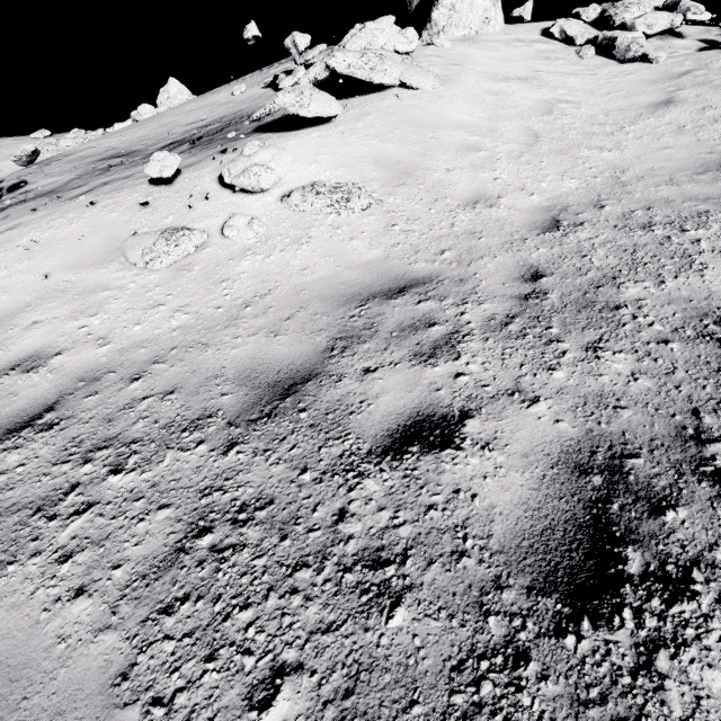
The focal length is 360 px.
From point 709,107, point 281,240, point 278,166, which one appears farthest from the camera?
point 709,107

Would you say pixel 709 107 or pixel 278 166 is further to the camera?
pixel 709 107

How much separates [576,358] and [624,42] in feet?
38.3

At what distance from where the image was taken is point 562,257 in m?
3.86

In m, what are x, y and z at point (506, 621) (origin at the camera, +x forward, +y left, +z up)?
(1.51, -0.61, -1.09)

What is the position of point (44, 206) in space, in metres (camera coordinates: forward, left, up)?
(6.88, 6.03, 2.93)

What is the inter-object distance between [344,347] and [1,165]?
145 ft

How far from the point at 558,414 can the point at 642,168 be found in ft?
18.6

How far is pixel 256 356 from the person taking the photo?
323cm

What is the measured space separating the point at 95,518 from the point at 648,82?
1207 cm

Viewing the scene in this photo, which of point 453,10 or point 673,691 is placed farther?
point 453,10

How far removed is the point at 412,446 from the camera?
2.26 m

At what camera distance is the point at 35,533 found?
2146 millimetres

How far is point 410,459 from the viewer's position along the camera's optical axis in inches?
86.4

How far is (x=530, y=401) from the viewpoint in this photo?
7.91ft

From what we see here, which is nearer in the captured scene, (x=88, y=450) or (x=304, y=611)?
(x=304, y=611)

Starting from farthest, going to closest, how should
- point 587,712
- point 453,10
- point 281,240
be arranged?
point 453,10 → point 281,240 → point 587,712

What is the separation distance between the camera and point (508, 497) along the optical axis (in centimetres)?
193

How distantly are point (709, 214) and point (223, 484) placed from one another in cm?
582

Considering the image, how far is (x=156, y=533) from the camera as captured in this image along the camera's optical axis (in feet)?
6.70

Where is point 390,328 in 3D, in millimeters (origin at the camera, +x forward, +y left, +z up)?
(3291, -273, 293)

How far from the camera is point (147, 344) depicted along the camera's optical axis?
3721mm

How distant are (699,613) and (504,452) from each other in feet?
3.21
